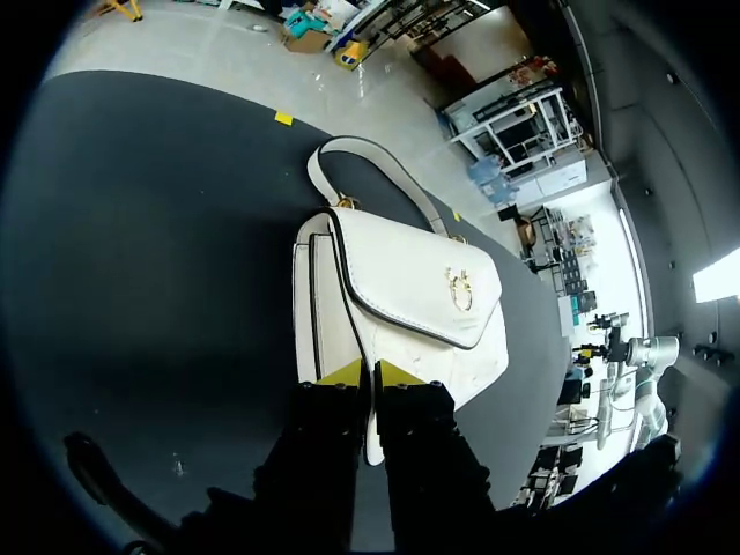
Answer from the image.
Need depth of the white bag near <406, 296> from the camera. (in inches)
I'd estimate 5.3 in.
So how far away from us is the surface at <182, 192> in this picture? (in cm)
11.0 cm or so.
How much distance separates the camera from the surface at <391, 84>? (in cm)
It's 234.9 cm away.
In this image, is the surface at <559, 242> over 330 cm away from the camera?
yes
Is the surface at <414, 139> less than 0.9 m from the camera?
no
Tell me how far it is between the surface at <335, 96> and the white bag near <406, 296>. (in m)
Estimated: 1.975 m.
